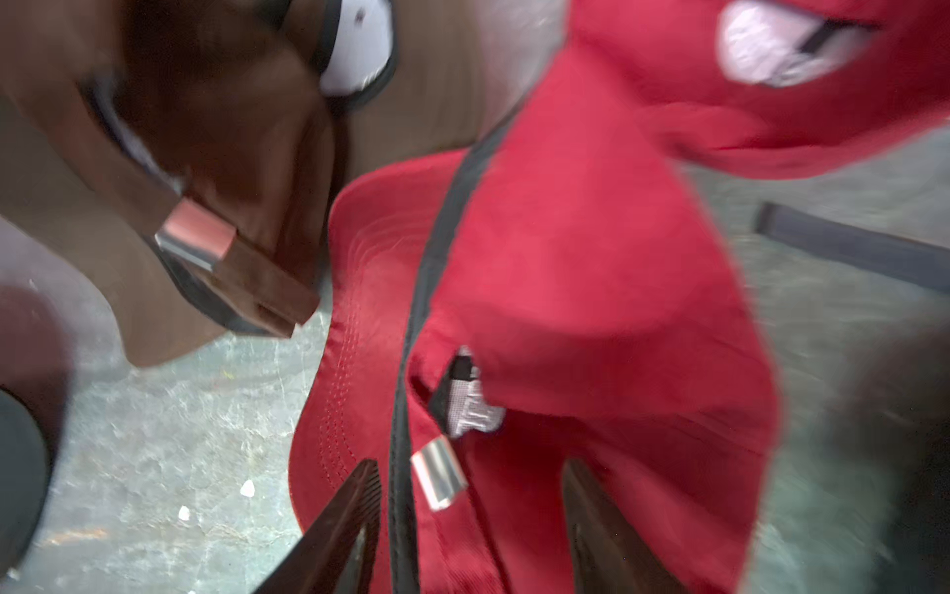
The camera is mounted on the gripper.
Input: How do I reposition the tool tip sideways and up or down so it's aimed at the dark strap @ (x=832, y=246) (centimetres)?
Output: Needs 18.6 cm right and 3.1 cm up to point at the dark strap @ (x=832, y=246).
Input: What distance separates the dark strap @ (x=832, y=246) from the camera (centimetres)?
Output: 17.1 cm from the camera.
